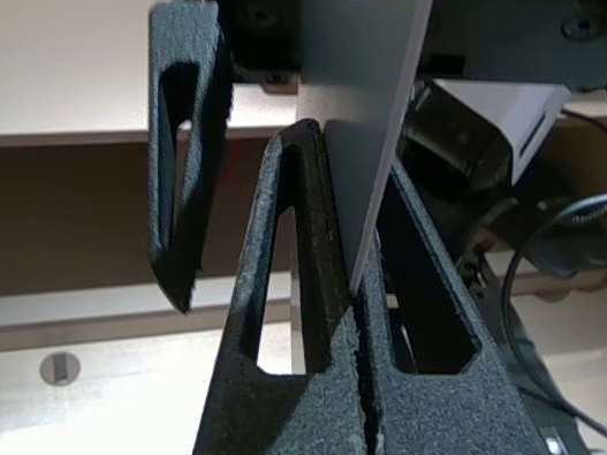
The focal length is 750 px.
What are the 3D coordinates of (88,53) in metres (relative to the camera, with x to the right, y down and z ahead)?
(-0.274, -0.220, 0.925)

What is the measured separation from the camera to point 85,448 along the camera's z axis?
103.2cm

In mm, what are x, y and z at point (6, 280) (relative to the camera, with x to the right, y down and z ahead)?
(-443, 79, 1098)

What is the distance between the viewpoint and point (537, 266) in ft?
4.169

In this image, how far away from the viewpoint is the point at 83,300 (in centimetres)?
111.1

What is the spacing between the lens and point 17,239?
1.151 meters

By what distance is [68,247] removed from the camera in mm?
1168

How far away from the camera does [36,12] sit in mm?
958

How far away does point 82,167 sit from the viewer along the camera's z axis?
128.6cm

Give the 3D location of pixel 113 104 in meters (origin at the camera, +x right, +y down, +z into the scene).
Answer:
(-0.226, -0.146, 0.873)

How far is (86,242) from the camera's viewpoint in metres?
1.186

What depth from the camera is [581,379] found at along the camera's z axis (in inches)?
48.41
